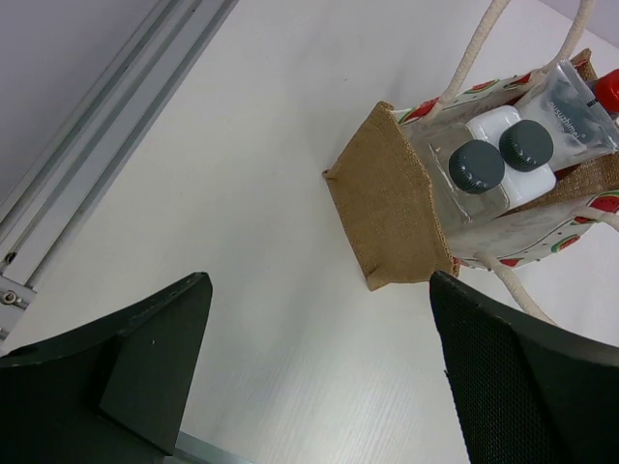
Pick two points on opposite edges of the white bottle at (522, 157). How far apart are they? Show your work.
Physical span ≈ 7.3 cm
Edges: (497, 109), (541, 195)
Span in pixels = √((541 − 497)² + (195 − 109)²) = 97 px
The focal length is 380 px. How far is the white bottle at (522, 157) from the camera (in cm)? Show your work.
Distance from the camera = focal length × physical span ÷ span in pixels = 380 × 7.3 ÷ 97 = 28.6 cm
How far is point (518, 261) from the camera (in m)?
0.291
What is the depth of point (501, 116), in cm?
28.4
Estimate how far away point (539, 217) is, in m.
0.356
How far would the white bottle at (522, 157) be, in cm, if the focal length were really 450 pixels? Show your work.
Distance from the camera = focal length × physical span ÷ span in pixels = 450 × 7.3 ÷ 97 = 33.9 cm
